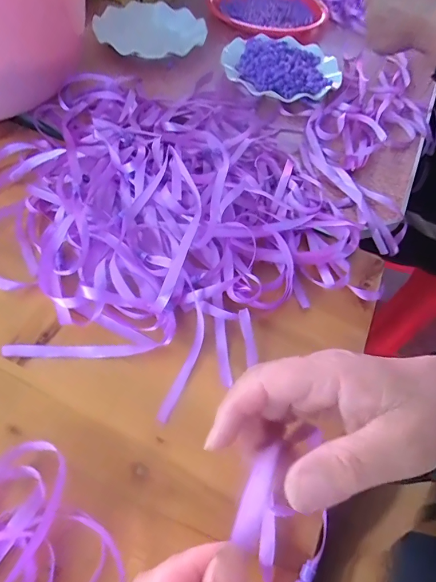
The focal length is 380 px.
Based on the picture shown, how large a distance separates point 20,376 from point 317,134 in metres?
0.461

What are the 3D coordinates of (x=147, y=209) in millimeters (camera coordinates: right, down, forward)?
(-70, -80, 376)

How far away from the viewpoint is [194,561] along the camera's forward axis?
0.472ft

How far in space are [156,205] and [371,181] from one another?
28.2cm

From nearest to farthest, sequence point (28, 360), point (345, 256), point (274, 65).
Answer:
point (28, 360) → point (345, 256) → point (274, 65)

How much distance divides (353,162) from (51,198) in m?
0.366

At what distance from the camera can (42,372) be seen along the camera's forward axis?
0.312 metres

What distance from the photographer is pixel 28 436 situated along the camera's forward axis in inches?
11.22

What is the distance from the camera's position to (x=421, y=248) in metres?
0.667

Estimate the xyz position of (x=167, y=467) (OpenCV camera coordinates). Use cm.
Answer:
(-3.7, 13.1, 28.2)

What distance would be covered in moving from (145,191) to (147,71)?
0.330m

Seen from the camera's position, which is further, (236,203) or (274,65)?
(274,65)

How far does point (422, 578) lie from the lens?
234mm

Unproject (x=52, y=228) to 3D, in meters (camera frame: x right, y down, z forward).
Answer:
(-0.162, -0.061, 0.370)

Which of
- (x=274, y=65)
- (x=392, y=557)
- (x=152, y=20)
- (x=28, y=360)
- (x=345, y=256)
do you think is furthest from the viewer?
(x=152, y=20)

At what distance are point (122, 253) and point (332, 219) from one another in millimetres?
226

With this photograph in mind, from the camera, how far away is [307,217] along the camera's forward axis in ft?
1.375

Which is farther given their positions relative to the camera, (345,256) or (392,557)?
(345,256)

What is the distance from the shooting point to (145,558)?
0.801ft

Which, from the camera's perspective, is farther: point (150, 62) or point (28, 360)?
point (150, 62)

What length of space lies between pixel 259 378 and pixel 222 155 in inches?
12.66

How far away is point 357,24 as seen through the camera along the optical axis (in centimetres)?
77.2

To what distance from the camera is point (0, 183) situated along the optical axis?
43.0 cm
